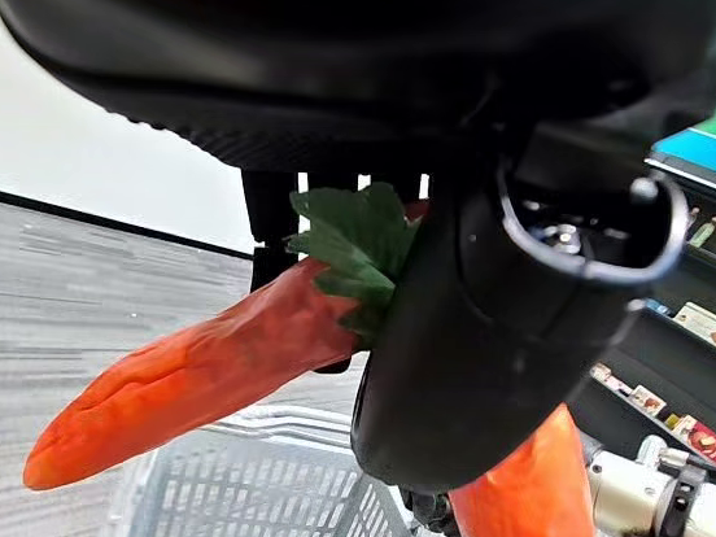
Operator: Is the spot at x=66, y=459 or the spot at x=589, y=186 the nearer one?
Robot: the spot at x=589, y=186
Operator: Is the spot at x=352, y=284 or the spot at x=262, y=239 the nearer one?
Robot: the spot at x=352, y=284
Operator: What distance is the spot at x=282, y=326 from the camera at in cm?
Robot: 9 cm
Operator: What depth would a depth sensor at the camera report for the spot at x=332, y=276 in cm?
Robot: 9 cm
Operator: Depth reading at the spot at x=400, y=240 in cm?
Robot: 8 cm
